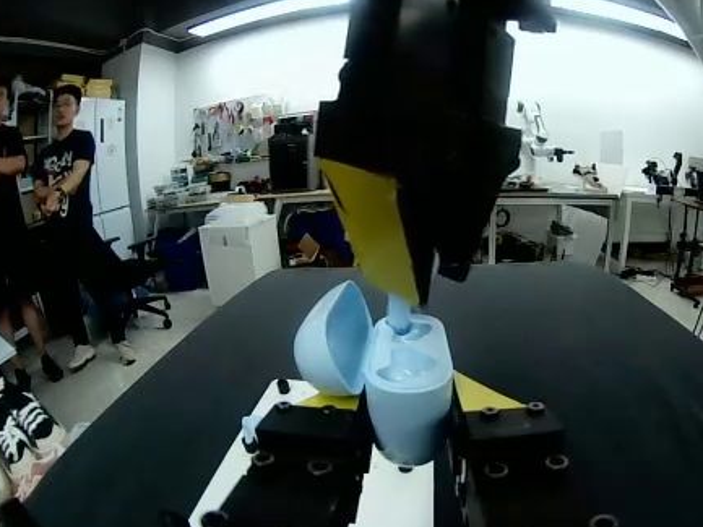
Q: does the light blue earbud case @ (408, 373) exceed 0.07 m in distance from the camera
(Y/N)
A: Y
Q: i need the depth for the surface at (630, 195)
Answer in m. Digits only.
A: 1.98
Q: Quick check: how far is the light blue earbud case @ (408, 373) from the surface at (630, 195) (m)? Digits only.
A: 2.90
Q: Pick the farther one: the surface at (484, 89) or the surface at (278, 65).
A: surface at (278, 65)
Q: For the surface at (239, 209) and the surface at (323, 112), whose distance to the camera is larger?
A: surface at (239, 209)
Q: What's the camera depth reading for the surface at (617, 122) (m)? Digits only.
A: 2.30
